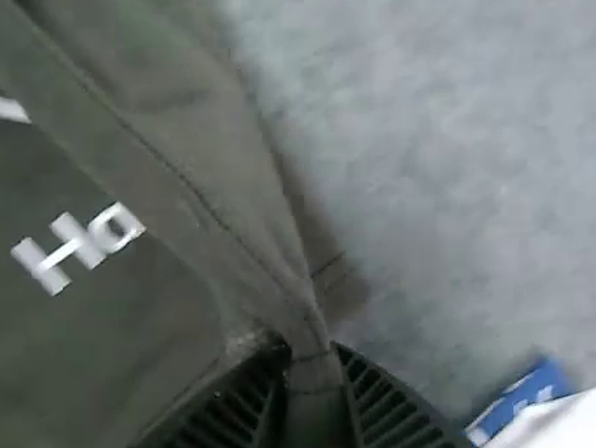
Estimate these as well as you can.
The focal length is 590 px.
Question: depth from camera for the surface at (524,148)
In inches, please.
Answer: About 11.2 in.

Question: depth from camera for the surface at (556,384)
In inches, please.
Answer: About 10.0 in.

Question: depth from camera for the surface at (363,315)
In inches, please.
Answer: About 9.6 in.

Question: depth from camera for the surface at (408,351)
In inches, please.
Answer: About 9.9 in.

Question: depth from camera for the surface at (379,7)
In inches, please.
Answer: About 10.0 in.

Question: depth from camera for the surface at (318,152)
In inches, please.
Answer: About 9.4 in.

